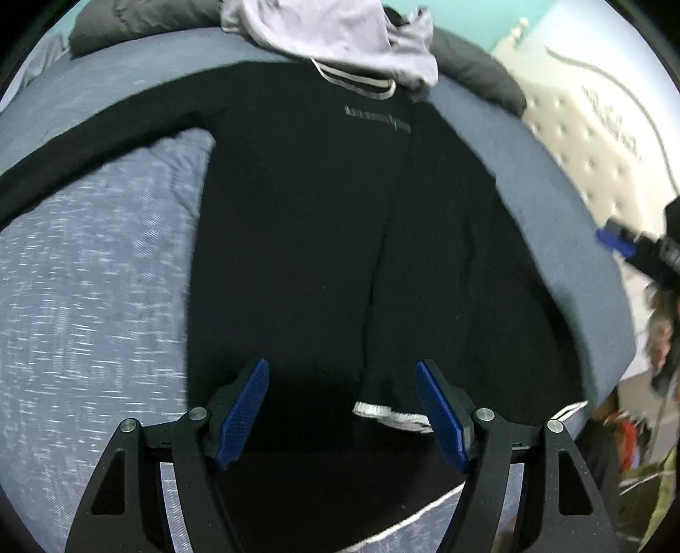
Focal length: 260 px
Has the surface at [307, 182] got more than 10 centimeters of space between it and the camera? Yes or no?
Yes.
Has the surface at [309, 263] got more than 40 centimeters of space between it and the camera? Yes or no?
No.
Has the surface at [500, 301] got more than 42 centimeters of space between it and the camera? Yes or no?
No.
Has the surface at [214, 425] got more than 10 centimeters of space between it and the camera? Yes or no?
No.
